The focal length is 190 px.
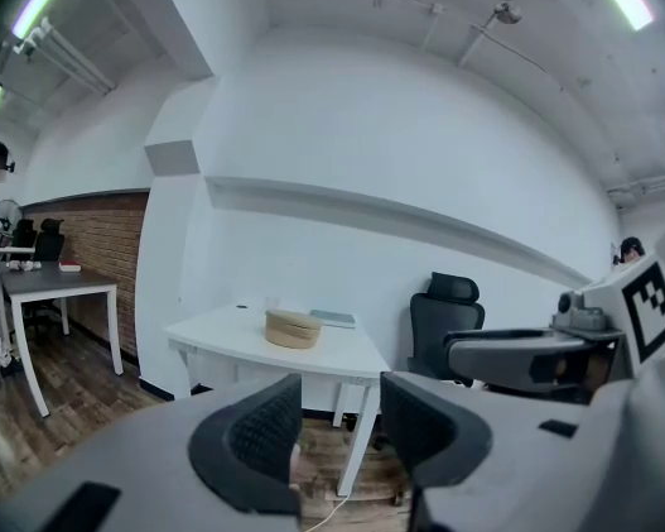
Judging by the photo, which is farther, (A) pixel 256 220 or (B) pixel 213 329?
(A) pixel 256 220

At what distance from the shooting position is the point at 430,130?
989mm

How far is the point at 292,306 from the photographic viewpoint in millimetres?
1119

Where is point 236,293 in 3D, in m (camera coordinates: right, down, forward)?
(-0.599, 0.169, 1.113)

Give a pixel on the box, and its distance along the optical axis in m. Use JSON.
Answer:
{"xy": [293, 329], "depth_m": 0.619}

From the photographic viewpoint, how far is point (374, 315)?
112.8 centimetres

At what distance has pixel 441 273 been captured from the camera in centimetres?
107.3

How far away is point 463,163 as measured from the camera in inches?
39.01

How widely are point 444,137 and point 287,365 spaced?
1.494 m

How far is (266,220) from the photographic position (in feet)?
3.671

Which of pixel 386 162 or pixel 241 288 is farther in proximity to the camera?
pixel 241 288

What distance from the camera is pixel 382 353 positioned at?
1.129 meters

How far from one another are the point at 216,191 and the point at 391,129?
3.790 feet

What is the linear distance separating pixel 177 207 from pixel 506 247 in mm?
2252

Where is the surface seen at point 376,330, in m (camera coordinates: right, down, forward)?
(0.275, 0.401, 1.128)

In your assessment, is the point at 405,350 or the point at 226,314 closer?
the point at 226,314

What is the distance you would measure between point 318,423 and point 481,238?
1.722 m

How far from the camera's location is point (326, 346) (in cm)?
68.1
